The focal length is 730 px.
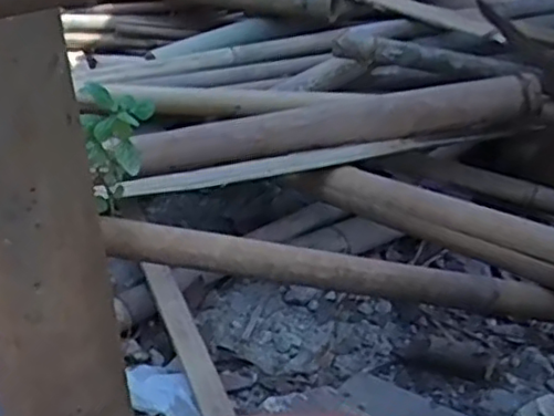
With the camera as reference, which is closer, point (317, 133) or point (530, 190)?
point (317, 133)

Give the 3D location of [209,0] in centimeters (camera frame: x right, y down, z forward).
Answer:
(-15.0, -46.1, 161.8)

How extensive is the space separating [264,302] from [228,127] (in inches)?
10.65

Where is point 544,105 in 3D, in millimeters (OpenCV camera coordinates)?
(445, -170, 1233)

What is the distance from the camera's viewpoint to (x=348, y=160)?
1120 millimetres

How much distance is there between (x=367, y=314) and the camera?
111.2cm

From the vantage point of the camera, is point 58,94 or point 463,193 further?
point 463,193

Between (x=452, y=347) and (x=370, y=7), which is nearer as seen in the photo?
(x=452, y=347)

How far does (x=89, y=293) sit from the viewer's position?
52.0 cm

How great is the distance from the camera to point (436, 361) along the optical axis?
39.29 inches

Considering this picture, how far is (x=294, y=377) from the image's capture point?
3.242ft

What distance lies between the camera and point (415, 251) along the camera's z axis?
48.62 inches

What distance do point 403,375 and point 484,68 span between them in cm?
60.1

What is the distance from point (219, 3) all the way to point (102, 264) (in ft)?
3.936

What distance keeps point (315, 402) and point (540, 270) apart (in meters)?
0.285

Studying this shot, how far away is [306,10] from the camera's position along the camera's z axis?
1.392 m

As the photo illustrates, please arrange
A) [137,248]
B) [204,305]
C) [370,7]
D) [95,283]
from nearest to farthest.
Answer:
[95,283]
[137,248]
[204,305]
[370,7]

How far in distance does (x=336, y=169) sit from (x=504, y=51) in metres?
0.543

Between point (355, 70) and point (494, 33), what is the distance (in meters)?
0.287

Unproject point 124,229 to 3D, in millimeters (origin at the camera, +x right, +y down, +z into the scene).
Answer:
(-152, 22, 725)

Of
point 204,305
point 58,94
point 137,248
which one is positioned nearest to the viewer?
point 58,94

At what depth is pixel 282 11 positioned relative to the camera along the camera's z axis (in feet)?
4.758

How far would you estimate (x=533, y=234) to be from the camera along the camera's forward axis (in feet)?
2.682
